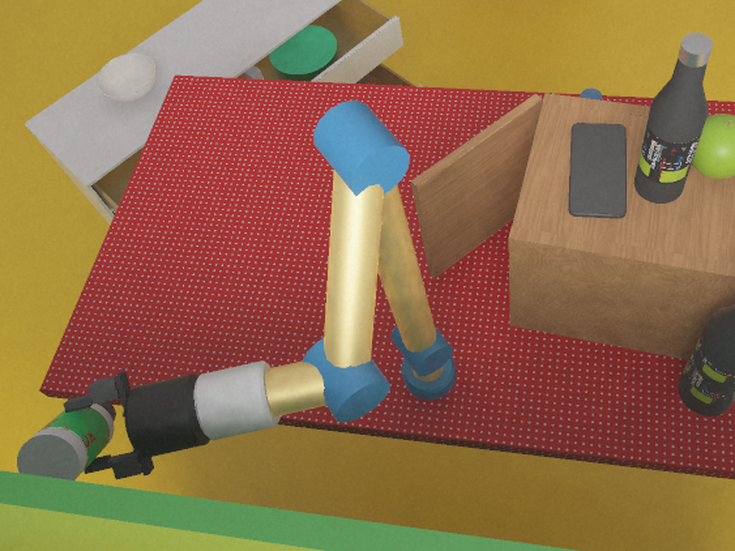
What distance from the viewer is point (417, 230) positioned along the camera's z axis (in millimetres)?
1224

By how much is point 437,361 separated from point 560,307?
18.7cm

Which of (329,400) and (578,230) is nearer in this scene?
(329,400)

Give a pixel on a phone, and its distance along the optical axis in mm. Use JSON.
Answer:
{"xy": [598, 171], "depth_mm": 919}

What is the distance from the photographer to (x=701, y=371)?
2.989ft

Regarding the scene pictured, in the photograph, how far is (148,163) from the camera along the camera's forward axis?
54.74 inches

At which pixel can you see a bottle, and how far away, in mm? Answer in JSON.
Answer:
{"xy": [730, 350], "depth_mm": 834}

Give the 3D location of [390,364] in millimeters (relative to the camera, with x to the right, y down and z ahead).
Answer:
(36, 132, 1115)

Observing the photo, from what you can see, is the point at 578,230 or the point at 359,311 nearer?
the point at 359,311

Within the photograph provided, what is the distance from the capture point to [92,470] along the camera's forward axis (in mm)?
725

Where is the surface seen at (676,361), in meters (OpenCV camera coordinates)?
(0.440, 0.122, 1.040)

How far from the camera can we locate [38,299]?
2410mm

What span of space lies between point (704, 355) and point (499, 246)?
38.6cm

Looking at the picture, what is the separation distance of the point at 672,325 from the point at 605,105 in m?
0.307

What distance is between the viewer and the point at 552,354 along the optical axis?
1078 millimetres

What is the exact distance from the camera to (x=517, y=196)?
3.784ft

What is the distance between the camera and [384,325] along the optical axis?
1.149 m

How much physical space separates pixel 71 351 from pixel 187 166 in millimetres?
374
